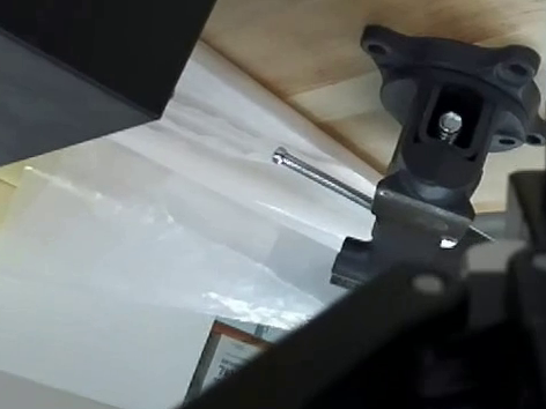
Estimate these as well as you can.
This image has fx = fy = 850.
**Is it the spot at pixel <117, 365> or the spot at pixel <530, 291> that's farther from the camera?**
Of the two, the spot at pixel <117, 365> and the spot at pixel <530, 291>, the farther is the spot at pixel <117, 365>.

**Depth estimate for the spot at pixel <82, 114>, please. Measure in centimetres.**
Seen from the camera, the spot at pixel <82, 114> lies at a depth of 44.5 cm.

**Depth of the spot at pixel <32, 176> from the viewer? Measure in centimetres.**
From where the picture was taken, the spot at pixel <32, 176> is about 83.6 cm away.

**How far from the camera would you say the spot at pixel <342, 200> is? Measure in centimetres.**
The depth of the spot at pixel <342, 200> is 80.1 cm.

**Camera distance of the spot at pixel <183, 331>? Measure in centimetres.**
By my estimate, the spot at pixel <183, 331> is 112.6 cm from the camera.

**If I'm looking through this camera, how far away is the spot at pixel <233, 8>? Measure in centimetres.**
The estimated depth of the spot at pixel <233, 8> from the camera is 60.6 cm.

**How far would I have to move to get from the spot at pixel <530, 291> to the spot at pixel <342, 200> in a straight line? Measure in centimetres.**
From the spot at pixel <530, 291> to the spot at pixel <342, 200> it is 68.7 cm.

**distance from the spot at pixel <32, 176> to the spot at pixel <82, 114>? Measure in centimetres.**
The distance separating the spot at pixel <32, 176> and the spot at pixel <82, 114> is roughly 40.9 cm.

